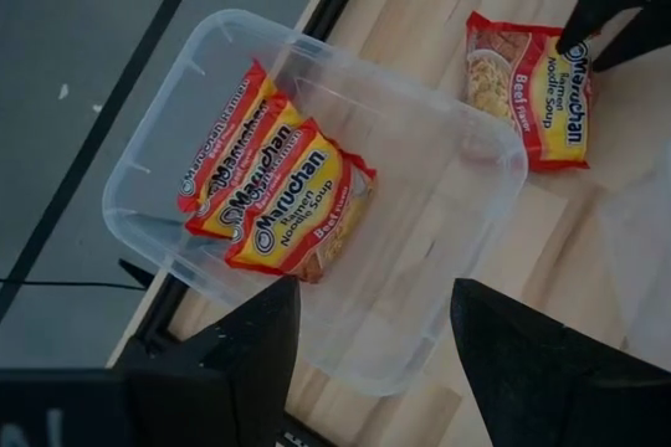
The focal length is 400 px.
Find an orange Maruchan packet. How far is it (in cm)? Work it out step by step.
Location: (529, 82)
Edge pixels: (467, 91), (590, 91)
Span in the image = 590 - 467 = 123 px
Actual span ≈ 10.8 cm
Depth = focal length × actual span / span in the image = 400 × 10.8 / 123 = 35.1 cm
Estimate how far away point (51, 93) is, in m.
1.505
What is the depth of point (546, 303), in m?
0.368
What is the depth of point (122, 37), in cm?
148.2
